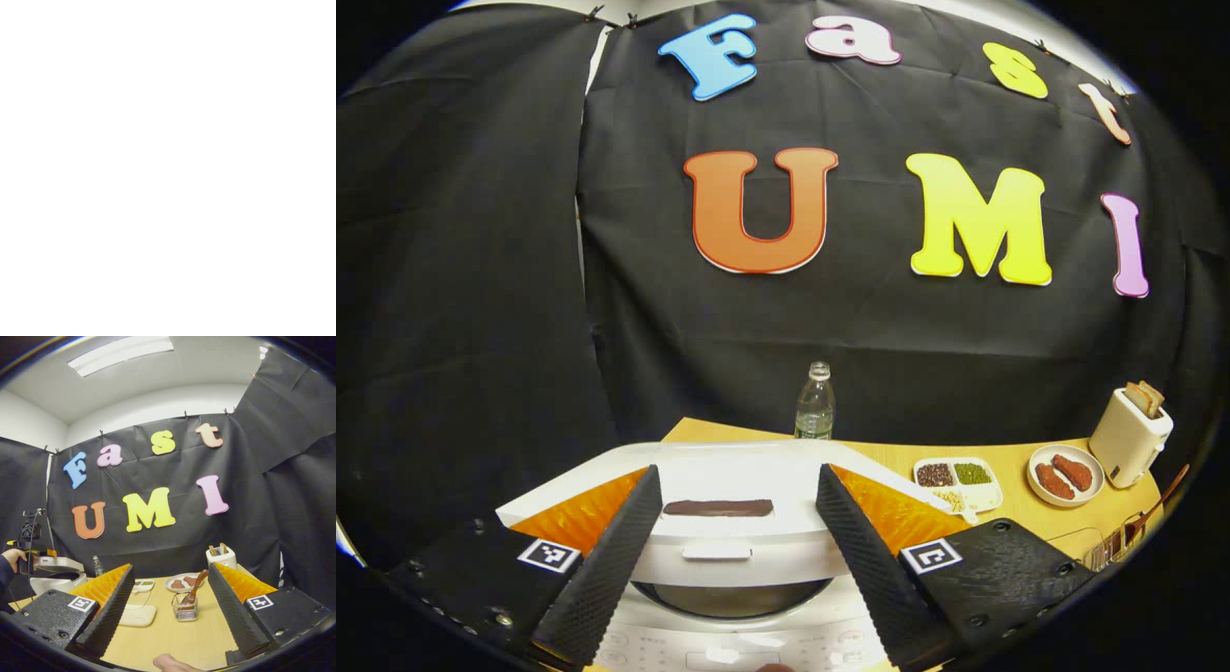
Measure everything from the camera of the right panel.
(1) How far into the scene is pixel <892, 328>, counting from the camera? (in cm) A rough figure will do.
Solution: Approximately 64 cm.
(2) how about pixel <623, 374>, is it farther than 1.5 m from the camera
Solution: No.
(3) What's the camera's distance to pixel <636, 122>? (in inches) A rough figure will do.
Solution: 22 in.
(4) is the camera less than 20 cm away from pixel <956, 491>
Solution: No.
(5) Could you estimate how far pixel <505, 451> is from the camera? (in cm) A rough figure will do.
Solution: 48 cm from the camera.
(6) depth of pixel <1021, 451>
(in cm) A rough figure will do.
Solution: Pixel <1021, 451> sits about 50 cm away.
